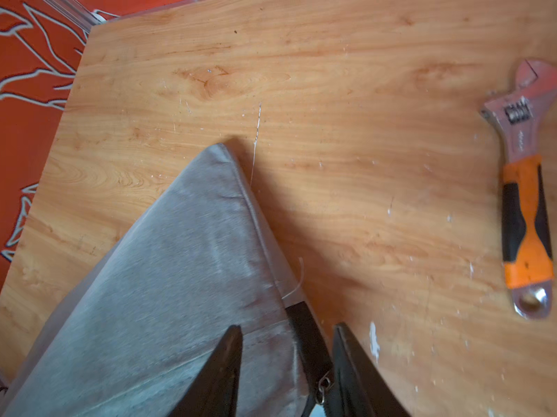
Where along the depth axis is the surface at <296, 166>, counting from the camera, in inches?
About 11.1 in.
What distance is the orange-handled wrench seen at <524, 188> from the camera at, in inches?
About 7.0 in.
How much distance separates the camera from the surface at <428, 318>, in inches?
About 8.0 in.
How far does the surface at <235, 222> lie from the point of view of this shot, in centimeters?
About 24.8 cm.
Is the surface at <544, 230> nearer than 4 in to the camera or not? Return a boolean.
False
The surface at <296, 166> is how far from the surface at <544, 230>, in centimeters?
About 22.4 cm.
